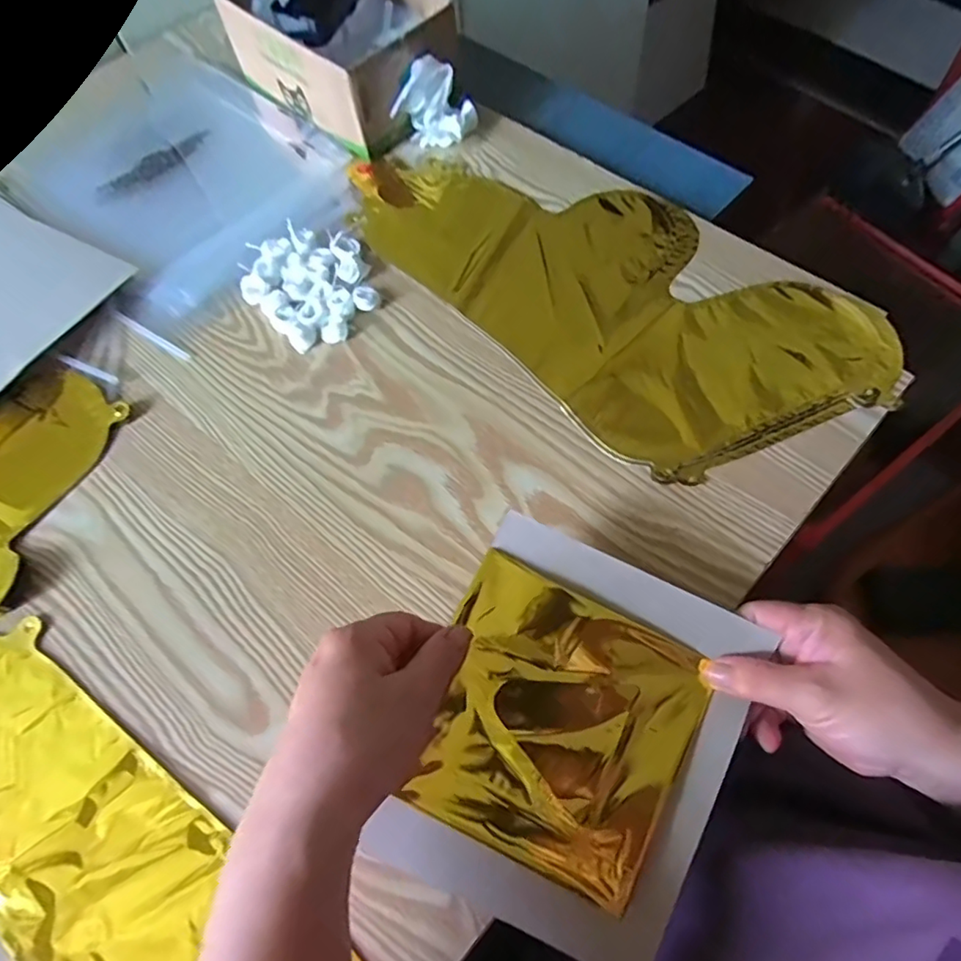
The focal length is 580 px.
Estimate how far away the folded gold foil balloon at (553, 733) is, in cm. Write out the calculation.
Edges: (457, 616), (696, 735)
Actual span: about 13.9 cm
Span in the image = sqrt((696 - 457)^2 + (735 - 616)^2) = 267 px
Distance from the camera = focal length * actual span / span in the image = 580 * 13.9 / 267 = 30.2 cm
